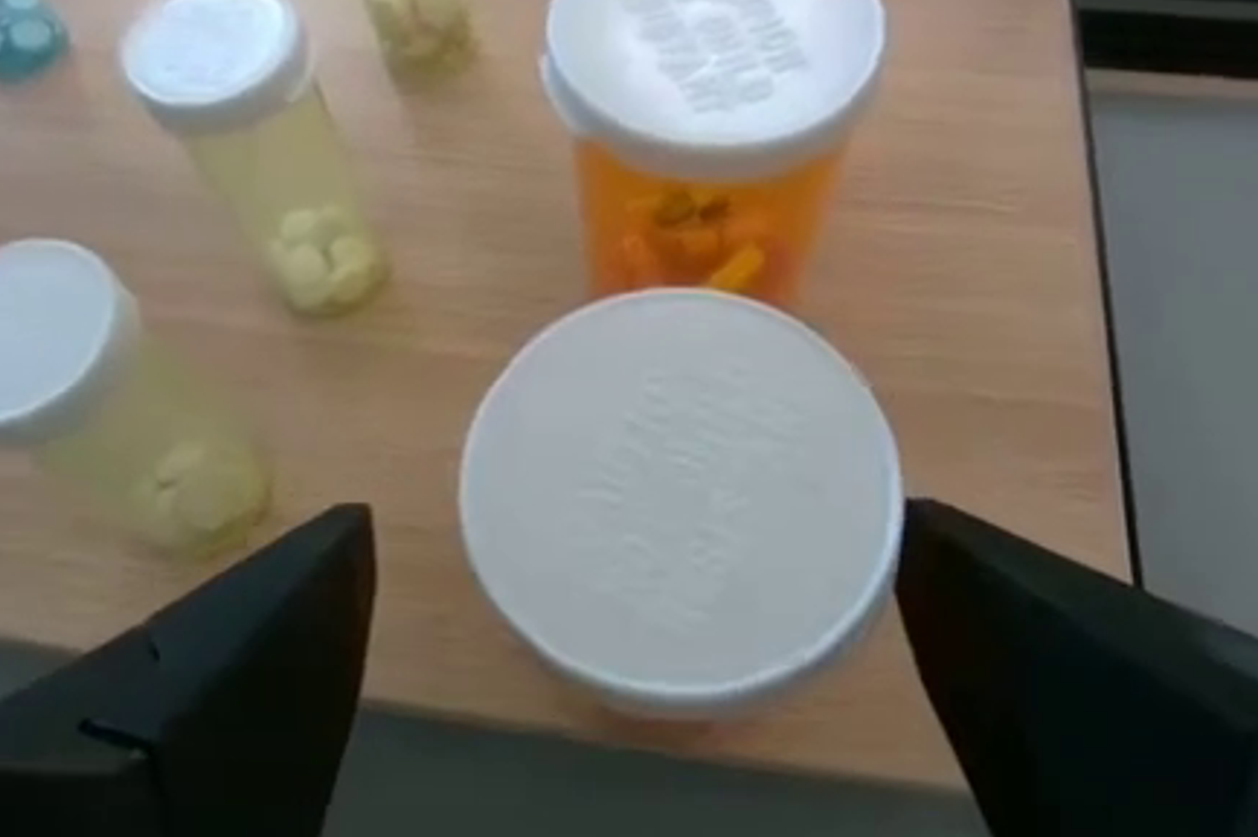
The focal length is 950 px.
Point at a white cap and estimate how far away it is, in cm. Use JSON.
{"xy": [710, 65], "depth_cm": 11.7}
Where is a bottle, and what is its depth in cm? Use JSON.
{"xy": [213, 47], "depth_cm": 13.2}
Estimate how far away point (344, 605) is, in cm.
9.4
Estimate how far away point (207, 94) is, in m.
0.128
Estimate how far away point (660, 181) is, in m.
0.118
